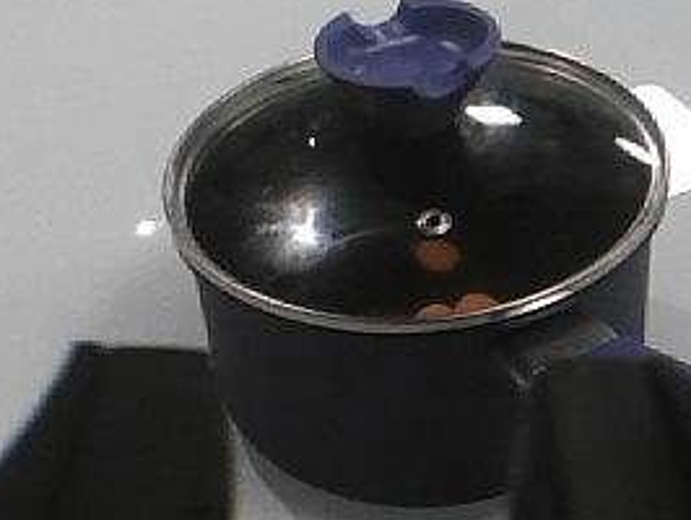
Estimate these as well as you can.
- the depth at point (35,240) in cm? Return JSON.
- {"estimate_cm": 56.9}
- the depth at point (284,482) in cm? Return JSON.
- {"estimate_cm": 44.6}
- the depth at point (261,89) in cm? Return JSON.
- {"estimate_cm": 47.8}
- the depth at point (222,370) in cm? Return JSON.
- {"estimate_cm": 45.1}
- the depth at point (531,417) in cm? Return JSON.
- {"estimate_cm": 10.6}
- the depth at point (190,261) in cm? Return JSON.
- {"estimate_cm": 40.3}
